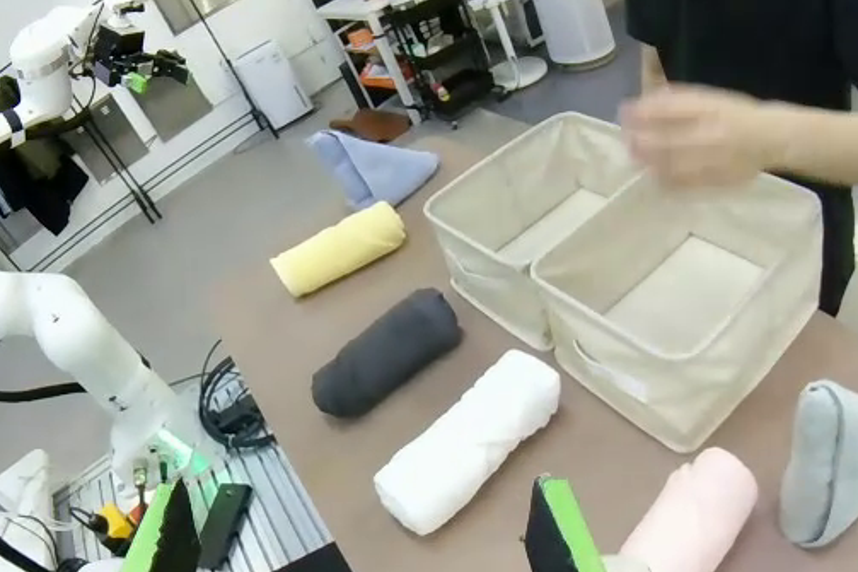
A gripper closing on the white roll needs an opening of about 7.8 cm.
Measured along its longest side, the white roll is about 22.0 cm.
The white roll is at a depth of 60.8 cm.
